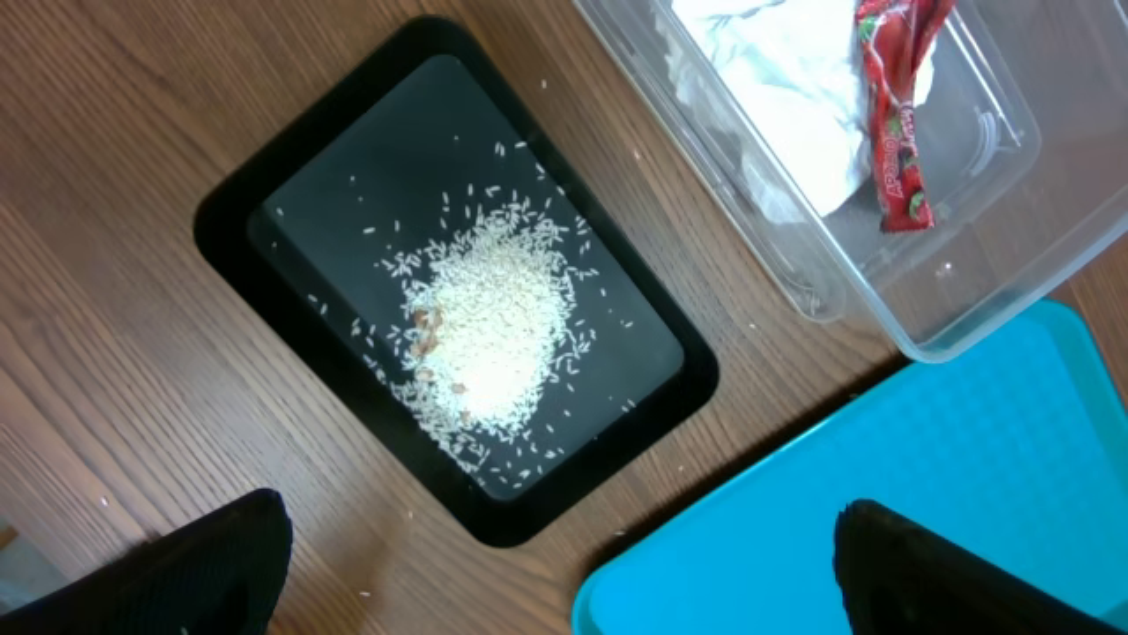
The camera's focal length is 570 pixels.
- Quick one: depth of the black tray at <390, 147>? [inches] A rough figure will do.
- That's 13 in.
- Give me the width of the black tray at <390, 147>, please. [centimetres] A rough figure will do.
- Just about 21 cm.
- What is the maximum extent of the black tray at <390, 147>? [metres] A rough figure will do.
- That's around 0.29 m.
